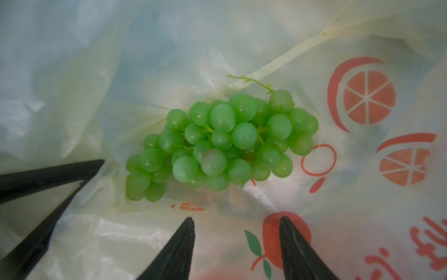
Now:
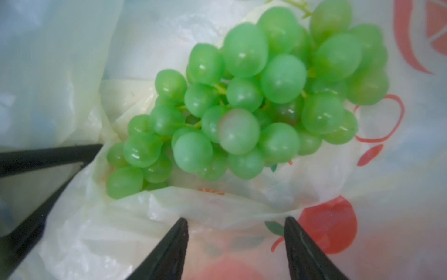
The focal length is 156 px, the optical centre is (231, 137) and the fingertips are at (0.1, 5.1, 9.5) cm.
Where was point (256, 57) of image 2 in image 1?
[227, 124]
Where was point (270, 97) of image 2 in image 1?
[236, 144]
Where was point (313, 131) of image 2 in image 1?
[263, 167]
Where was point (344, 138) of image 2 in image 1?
[284, 174]
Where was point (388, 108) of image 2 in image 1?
[326, 153]
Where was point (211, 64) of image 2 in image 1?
[204, 115]
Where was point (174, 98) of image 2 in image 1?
[178, 128]
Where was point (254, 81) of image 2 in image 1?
[227, 133]
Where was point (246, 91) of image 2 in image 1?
[223, 138]
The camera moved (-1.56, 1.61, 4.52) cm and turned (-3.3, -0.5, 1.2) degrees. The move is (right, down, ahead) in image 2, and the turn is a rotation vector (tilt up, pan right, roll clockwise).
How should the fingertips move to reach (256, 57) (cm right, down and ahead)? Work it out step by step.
Same point in image 1: (227, 124)
Lens distortion: small
Without the rotation = (227, 124) rotated by (3.3, 0.5, -1.2) degrees = (228, 115)
Shift in y = 115 - 57 = 58 px
Pixels from centre = 115 - 137 = -22 px
Depth = (focal length * move down - pixels from centre * move ahead) / shift = (156 * 1.61 - (-22) * 4.52) / 58 = (251.16 - (-99.44)) / 58 = 350.6 / 58 = 6.0 cm
Right of the camera ≈ 0.9 cm
Down from the camera ≈ -2.9 cm
From the fingertips = (right, down, depth) - fingertips = (0.9, -2.9, 6.0) - (0.1, 5.1, 9.5) = (0.8, -8.0, -3.5) cm
Between the fingers? no
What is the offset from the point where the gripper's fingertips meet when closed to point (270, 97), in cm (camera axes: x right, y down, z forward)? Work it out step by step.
Same point in image 1: (236, 144)
Lens distortion: small, but non-square pixels can throw off triangulation
Estimated depth ≈ 7.6 cm
Right of the camera ≈ 1.9 cm
Down from the camera ≈ -1.8 cm
From the fingertips = (right, down, depth) - fingertips = (1.9, -1.8, 7.6) - (0.1, 5.1, 9.5) = (1.8, -6.9, -1.9) cm
Between the fingers? no
